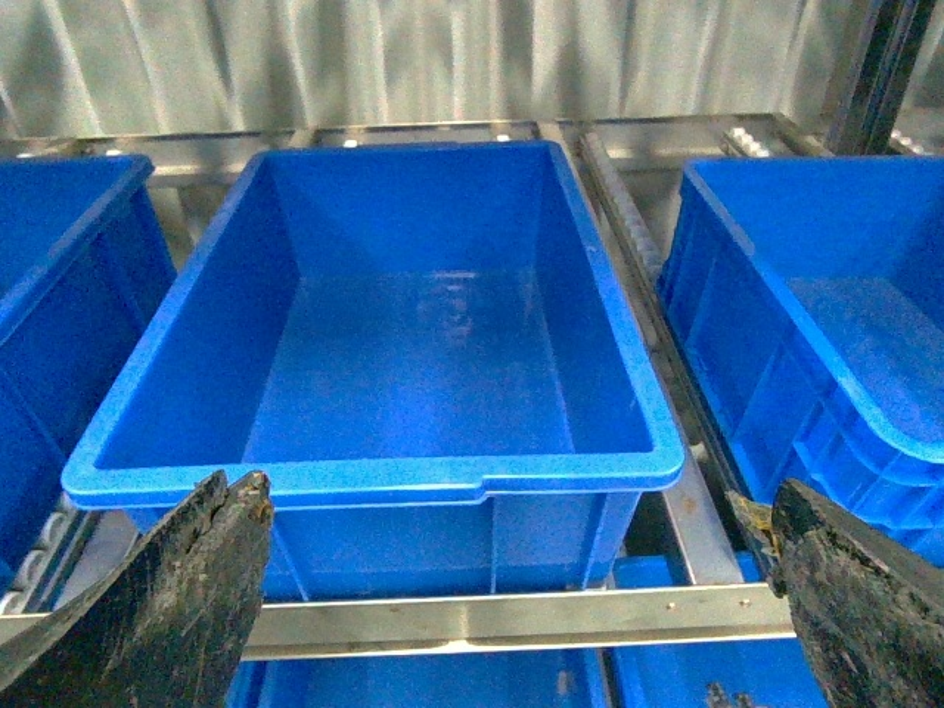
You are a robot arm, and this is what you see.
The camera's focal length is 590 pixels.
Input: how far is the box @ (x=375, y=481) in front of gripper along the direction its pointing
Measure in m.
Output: 0.163 meters
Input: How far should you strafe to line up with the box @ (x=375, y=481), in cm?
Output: Left: 6.0 centimeters
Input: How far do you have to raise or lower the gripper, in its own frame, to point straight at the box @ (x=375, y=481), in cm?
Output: Down: 14.3 centimeters
